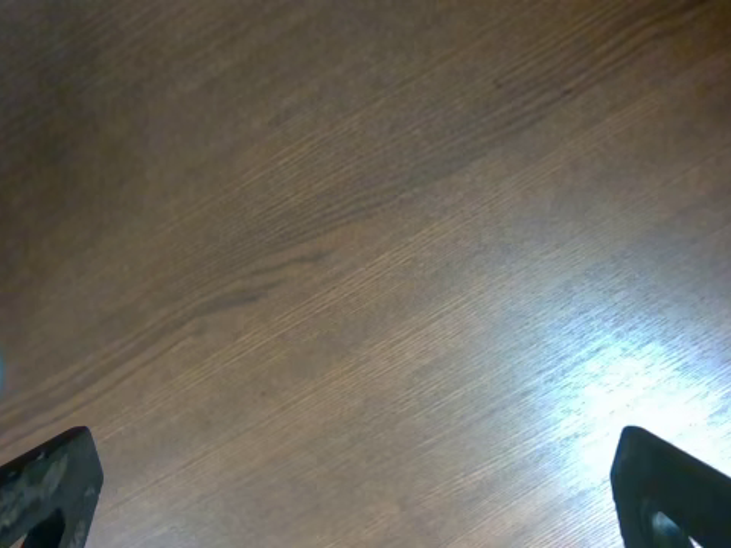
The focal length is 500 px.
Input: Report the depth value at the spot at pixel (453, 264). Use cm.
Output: 32.9cm.
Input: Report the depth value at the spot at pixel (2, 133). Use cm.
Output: 31.2cm.
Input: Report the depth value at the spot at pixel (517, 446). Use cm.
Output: 34.3cm.
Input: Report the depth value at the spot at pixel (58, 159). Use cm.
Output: 31.5cm.
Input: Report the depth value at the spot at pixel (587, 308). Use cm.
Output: 33.5cm.
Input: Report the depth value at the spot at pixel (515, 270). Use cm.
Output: 33.1cm.
